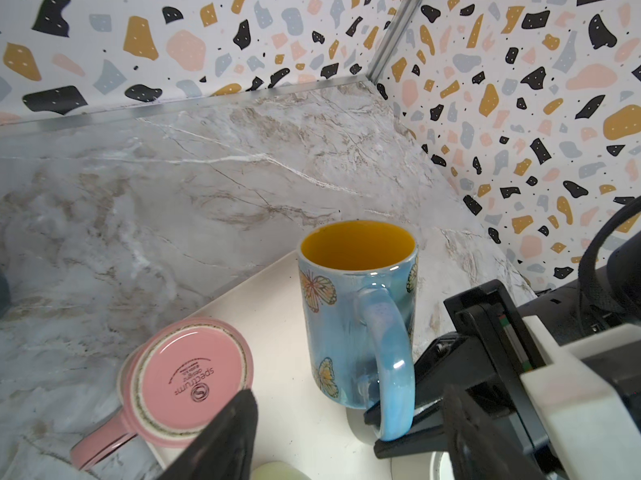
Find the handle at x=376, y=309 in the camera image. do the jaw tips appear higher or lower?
In the camera image, the jaw tips appear lower than the handle at x=376, y=309.
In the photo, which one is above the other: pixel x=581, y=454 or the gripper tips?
In the photo, the gripper tips are above pixel x=581, y=454.
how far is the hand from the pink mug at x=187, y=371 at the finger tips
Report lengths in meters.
The gap is 0.172 meters.
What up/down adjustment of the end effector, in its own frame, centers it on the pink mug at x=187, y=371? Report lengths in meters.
Move the gripper 0.083 meters down.
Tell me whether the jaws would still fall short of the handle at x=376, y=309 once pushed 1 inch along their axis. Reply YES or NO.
YES.
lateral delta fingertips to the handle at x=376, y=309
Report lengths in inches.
0.6 inches right, more or less.
